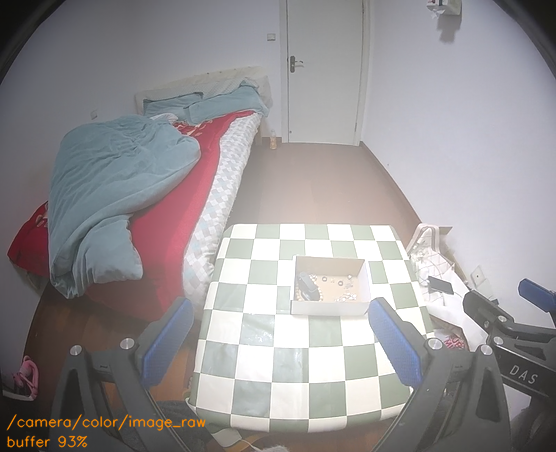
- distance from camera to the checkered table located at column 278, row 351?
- 15.5 inches
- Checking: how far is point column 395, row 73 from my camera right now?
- 45.8 inches
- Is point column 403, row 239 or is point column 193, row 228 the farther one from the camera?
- point column 403, row 239
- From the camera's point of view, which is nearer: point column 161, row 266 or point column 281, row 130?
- point column 161, row 266
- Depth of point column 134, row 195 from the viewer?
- 23.0 inches
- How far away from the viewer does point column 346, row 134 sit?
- 85.9 inches
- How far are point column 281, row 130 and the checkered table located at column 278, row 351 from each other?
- 89.6 inches
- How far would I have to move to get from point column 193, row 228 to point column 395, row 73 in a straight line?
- 73.4 inches
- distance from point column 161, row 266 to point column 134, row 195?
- 11.2 inches
